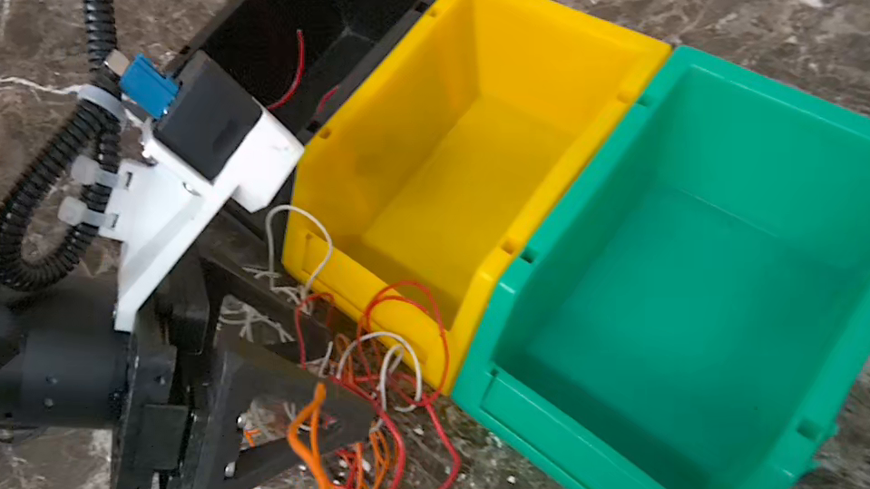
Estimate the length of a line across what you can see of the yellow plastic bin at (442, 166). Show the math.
Physical size ≈ 18.0 cm
Edges: (348, 314), (553, 3)
Apparent size = sqrt((553 - 348)^2 + (314 - 3)^2) = 372 px
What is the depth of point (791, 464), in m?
0.204
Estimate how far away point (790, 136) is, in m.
0.263
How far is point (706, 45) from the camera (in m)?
0.371
